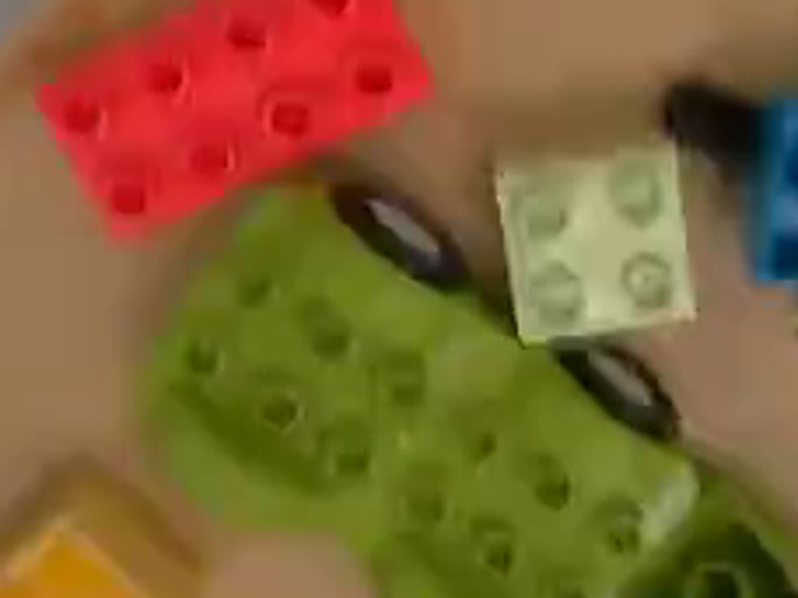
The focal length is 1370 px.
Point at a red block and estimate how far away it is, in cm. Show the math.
Location: (299, 57)
Opposite edges: (78, 167), (398, 8)
Apparent span = √((398 - 78)² + (167 - 8)²) = 357 px
Actual span ≈ 6.4 cm
Distance from the camera = focal length × actual span / apparent span = 1370 × 6.4 / 357 = 24.6 cm
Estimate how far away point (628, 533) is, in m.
0.252
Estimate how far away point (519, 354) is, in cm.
24.5
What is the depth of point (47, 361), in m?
0.265
